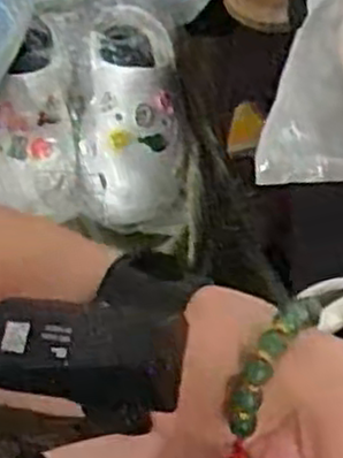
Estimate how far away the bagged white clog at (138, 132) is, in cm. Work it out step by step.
Opposite edges: (124, 3), (138, 230)
Actual size ≈ 23.9 cm
Size in pixels = √((138 - 124)² + (230 - 3)²) = 227 px
Focal length ≈ 850 px
Depth = focal length × actual size / size in pixels = 850 × 23.9 / 227 = 89.5 cm
